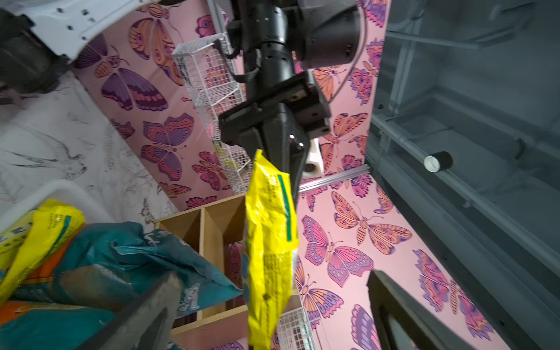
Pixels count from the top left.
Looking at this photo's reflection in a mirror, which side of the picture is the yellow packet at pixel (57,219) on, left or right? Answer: right
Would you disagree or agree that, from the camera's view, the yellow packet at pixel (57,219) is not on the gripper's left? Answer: disagree
